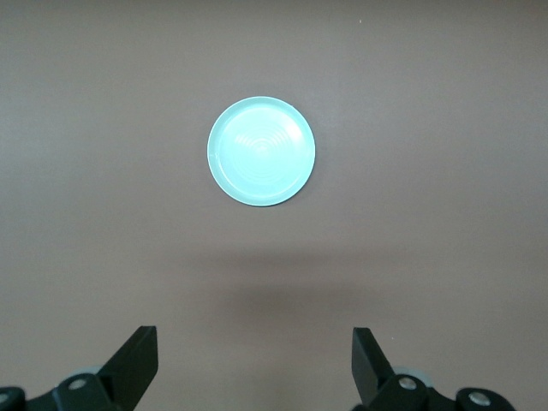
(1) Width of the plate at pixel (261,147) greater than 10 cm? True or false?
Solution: True.
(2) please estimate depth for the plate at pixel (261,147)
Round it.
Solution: 58 cm.
